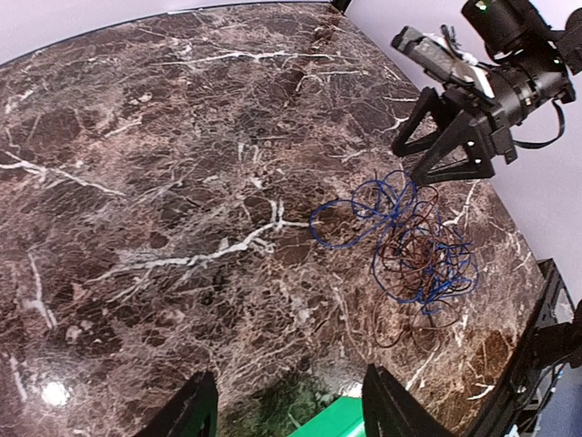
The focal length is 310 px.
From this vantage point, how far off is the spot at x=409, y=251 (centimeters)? ~34.0 centimeters
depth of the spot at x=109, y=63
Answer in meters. ~0.317 meters
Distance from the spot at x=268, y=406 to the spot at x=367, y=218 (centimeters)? ~22.1 centimeters
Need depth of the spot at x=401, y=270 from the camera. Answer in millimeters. ~327 millimeters
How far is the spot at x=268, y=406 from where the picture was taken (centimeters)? ~23.0 centimeters
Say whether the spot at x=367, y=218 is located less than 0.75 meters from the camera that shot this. yep
